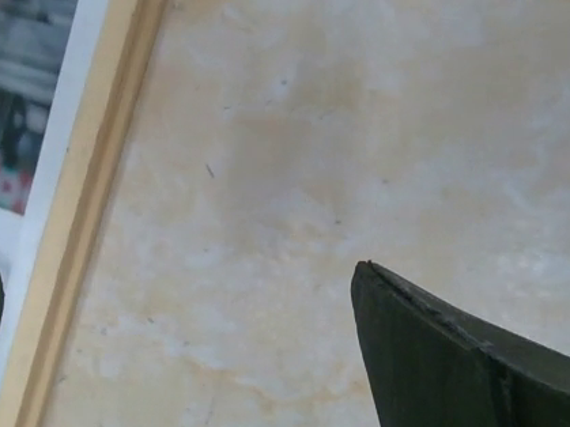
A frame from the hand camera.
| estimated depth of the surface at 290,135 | 11 in. |
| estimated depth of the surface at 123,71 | 11 in. |
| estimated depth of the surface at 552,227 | 11 in. |
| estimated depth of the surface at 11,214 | 12 in. |
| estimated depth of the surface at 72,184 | 12 in. |
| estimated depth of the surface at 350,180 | 11 in. |
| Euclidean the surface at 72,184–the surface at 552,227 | 9 in. |
